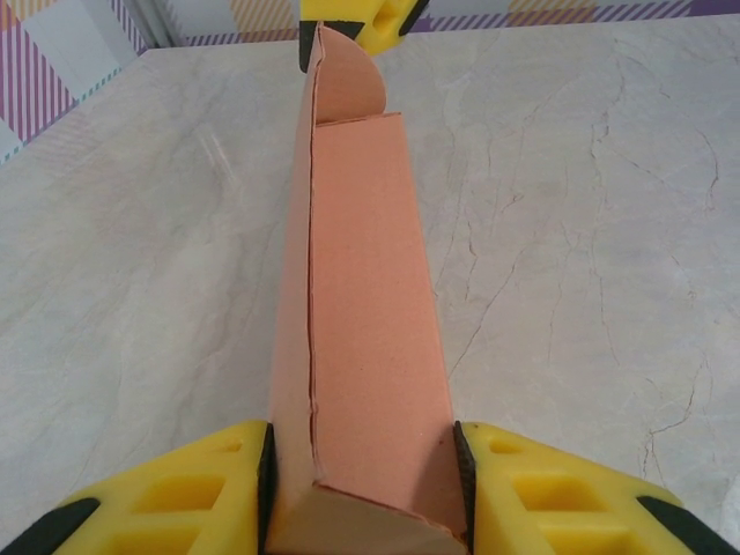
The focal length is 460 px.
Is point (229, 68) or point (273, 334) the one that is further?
point (229, 68)

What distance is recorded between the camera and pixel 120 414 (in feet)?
0.74

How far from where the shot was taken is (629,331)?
209 mm

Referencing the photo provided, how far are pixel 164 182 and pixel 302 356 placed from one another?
12.60 inches

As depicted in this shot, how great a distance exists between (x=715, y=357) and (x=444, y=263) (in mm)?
130

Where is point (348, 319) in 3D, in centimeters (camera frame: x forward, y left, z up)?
(10.9, 0.4, -1.0)

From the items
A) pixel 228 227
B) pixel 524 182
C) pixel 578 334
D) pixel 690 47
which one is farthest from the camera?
pixel 690 47

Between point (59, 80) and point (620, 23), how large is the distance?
59.5 cm

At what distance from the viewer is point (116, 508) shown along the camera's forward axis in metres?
0.06

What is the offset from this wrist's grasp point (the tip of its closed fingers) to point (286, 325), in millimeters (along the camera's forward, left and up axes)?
(19, 20, 24)

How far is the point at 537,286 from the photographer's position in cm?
23.4

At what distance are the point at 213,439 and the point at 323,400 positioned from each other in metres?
0.02

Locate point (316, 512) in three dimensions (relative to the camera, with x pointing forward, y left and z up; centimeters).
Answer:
(7.6, 0.8, -3.9)

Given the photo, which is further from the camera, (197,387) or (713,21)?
(713,21)

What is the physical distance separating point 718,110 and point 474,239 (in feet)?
0.66

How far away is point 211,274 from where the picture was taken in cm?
28.3

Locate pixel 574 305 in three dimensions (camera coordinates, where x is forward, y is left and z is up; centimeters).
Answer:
(22.3, -10.4, -1.3)

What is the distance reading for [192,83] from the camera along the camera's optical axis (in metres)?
0.49

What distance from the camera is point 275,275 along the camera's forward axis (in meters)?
0.27

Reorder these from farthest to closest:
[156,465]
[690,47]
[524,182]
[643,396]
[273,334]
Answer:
[690,47] → [524,182] → [273,334] → [643,396] → [156,465]

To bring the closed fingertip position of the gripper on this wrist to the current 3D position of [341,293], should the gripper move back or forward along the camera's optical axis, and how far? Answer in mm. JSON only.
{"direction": "forward", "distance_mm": 22}

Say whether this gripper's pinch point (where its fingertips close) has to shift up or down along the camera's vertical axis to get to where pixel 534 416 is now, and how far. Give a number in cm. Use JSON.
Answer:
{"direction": "down", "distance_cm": 2.3}

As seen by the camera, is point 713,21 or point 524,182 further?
point 713,21

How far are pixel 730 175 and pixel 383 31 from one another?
0.23m

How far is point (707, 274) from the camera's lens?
221 mm

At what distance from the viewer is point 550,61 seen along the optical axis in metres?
0.39

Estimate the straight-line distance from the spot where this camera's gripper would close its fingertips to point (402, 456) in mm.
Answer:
8
